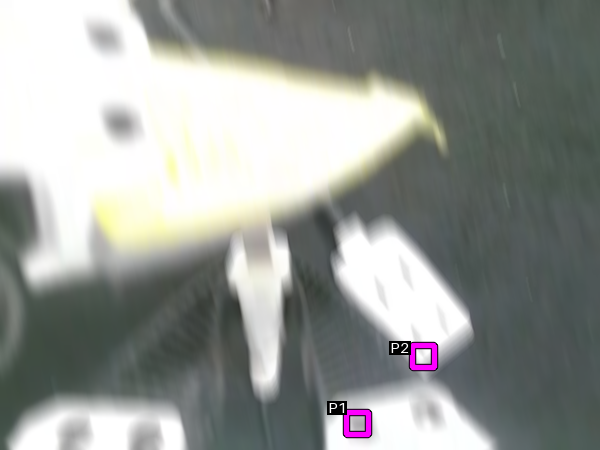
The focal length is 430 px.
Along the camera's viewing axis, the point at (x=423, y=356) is 15.2 cm out.
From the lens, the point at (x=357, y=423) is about 7.7 cm away.
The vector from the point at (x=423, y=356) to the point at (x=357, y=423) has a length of 8.3 cm.
